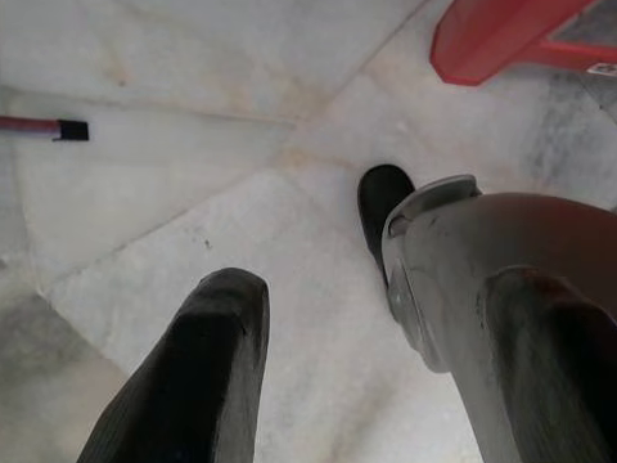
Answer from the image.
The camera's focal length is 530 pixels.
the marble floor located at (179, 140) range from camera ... 25 inches
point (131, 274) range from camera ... 26 inches
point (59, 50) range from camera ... 25 inches
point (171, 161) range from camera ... 25 inches
